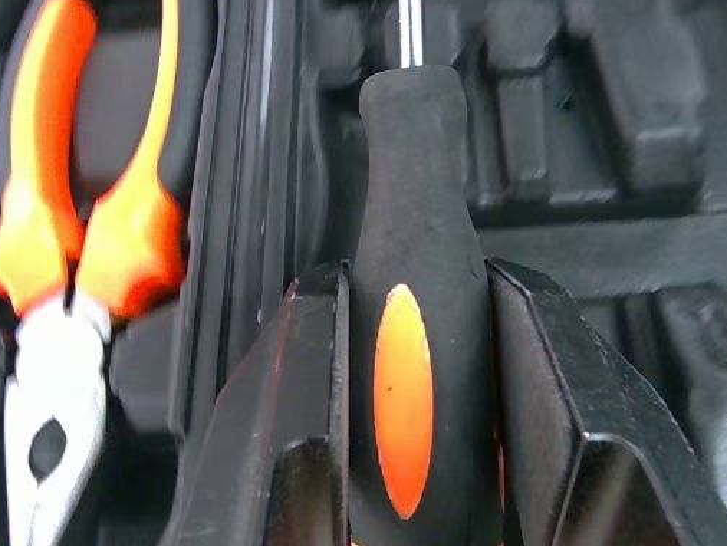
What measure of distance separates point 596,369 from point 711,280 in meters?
0.069

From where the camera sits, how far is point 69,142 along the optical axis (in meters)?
0.135

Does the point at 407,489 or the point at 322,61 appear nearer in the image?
the point at 407,489

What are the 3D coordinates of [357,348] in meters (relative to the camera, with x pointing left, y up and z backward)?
(0.001, -0.010, -0.080)

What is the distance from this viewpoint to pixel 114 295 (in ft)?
0.369

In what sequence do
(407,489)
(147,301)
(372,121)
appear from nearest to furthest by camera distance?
(407,489) < (372,121) < (147,301)

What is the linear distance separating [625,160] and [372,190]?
0.193ft

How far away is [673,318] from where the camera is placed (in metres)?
0.104

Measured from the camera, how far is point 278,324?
75mm

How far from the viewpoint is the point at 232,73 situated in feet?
0.409

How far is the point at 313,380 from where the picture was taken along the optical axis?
6.4 centimetres

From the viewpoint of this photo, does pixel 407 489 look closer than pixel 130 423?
Yes

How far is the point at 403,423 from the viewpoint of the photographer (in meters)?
0.075

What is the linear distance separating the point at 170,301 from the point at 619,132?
9.8 cm

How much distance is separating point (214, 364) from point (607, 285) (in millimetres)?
80

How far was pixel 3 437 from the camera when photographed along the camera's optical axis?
10.9cm

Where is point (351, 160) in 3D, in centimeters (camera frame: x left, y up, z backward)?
(0.3, 2.5, -12.3)

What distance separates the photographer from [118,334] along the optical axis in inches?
4.41

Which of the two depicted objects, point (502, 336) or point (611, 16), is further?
point (611, 16)

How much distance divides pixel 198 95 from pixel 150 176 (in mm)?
22

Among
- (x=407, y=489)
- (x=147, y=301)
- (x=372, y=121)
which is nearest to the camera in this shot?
(x=407, y=489)

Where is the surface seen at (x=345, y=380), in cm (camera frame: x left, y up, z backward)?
(0.2, -1.2, -6.6)

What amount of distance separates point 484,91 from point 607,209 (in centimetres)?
3.7
